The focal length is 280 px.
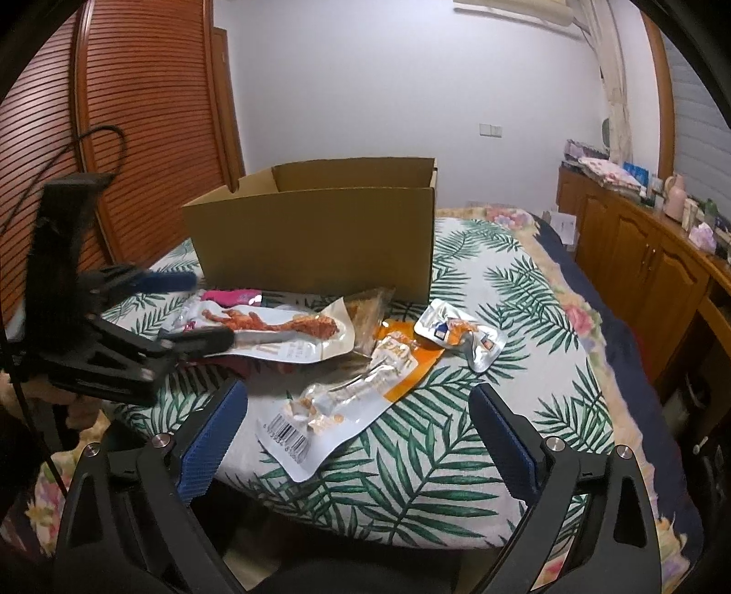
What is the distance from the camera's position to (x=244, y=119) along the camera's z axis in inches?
71.94

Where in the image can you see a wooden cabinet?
(640,255)

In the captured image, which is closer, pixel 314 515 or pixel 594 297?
pixel 314 515

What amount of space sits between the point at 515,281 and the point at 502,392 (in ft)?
0.587

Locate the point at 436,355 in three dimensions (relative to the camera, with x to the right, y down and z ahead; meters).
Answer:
(0.065, 0.043, 0.225)

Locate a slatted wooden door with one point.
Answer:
(136,114)

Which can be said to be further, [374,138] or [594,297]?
[374,138]

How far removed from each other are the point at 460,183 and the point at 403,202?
78.44 inches

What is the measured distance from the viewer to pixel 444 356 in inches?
9.14

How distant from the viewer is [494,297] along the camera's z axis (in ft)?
0.963

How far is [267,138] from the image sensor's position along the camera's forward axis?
191.4 centimetres

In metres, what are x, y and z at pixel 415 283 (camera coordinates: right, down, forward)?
(0.057, -0.020, 0.278)

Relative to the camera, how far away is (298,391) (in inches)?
8.39

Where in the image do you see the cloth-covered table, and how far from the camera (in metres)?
(457, 457), 0.155 metres

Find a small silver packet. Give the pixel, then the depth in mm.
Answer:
[462,333], 231 mm

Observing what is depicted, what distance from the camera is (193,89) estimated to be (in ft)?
2.583

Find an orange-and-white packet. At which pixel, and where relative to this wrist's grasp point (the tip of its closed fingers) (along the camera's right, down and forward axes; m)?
(357,389), offset (-0.002, 0.024, 0.064)

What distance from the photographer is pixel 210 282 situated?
14.35 inches

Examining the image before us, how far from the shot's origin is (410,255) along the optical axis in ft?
0.854

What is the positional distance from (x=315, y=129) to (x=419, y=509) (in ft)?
7.418

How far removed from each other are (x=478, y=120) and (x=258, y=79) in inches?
67.44

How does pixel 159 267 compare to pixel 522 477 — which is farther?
pixel 159 267
